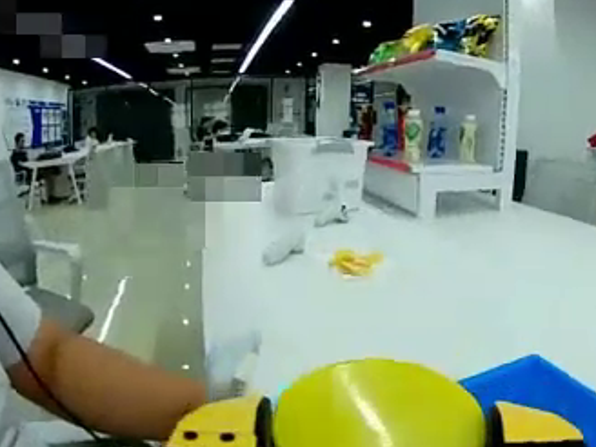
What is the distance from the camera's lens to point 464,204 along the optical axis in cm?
133.9

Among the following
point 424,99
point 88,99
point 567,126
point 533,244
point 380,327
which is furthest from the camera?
point 88,99

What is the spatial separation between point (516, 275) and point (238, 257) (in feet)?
2.028

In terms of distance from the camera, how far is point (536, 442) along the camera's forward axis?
0.220 feet

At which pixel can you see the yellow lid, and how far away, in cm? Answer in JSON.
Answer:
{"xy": [378, 437], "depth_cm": 8.8}

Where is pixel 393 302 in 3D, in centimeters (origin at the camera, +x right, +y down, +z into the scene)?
(16.0, 13.6, 63.1)

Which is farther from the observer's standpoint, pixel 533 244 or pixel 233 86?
pixel 233 86

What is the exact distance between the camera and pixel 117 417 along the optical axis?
28.6 centimetres

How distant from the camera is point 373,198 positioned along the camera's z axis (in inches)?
57.08

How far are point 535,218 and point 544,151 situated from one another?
70.05 inches

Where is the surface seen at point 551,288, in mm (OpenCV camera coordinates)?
(480, 129, 611)

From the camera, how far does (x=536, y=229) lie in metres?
0.984

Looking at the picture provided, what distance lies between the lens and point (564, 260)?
2.405 ft

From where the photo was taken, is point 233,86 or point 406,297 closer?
point 406,297

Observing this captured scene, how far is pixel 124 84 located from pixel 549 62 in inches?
246.09

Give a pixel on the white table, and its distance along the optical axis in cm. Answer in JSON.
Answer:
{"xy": [511, 300], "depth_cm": 58.7}

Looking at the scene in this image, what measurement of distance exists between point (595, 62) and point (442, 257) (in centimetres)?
295.2

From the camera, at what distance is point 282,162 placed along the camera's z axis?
127.2cm

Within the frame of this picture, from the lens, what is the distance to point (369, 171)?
1.440 metres
